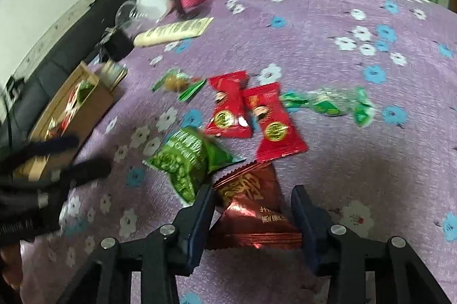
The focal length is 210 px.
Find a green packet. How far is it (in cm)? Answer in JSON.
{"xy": [187, 157], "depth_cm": 12.6}
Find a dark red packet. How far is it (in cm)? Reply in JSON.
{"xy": [255, 212], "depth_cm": 9.2}
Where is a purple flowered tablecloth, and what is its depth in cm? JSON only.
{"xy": [408, 144], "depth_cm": 12.0}
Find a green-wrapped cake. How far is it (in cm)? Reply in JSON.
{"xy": [175, 84], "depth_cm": 19.7}
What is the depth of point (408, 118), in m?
0.130
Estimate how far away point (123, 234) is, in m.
0.137
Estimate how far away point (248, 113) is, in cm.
16.2
